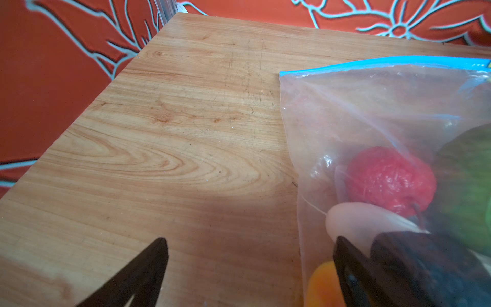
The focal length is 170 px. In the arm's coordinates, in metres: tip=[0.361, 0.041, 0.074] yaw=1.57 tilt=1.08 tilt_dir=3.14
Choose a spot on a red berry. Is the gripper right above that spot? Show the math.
Red berry: pixel (391, 181)
Going straight down, the gripper lands at: (248, 258)
Error right in the picture ≈ 0.109 m
Error up in the picture ≈ 0.042 m
Picture right, in the arm's axes = (cos(yaw), sin(yaw)) = (cos(1.57), sin(1.57)) = (0.001, 1.000)
Picture up, in the arm's axes = (-sin(yaw), cos(yaw)) = (-1.000, 0.001)
Move = error right × picture right + error up × picture up = 0.109 × (0.001, 1.000) + 0.042 × (-1.000, 0.001) = (-0.042, 0.109) m
Goal = tip + move = (0.361, 0.041) + (-0.042, 0.109) = (0.319, 0.150) m
Length of the move = √((-0.042)² + 0.109²) = 0.117 m
Lined up (within 0.02 m)? 0.117 ≥ 0.02, so no
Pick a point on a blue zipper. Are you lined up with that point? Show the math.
Blue zipper: pixel (440, 62)
Going straight down, the gripper lands at: (248, 258)
Error right in the picture ≈ 0.233 m
Error up in the picture ≈ 0.182 m
Picture right, in the arm's axes = (cos(yaw), sin(yaw)) = (cos(1.57), sin(1.57)) = (0.001, 1.000)
Picture up, in the arm's axes = (-sin(yaw), cos(yaw)) = (-1.000, 0.001)
Move = error right × picture right + error up × picture up = 0.233 × (0.001, 1.000) + 0.182 × (-1.000, 0.001) = (-0.182, 0.233) m
Goal = tip + move = (0.361, 0.041) + (-0.182, 0.233) = (0.179, 0.274) m
Length of the move = √((-0.182)² + 0.233²) = 0.296 m
Lined up (within 0.02 m)? 0.296 ≥ 0.02, so no
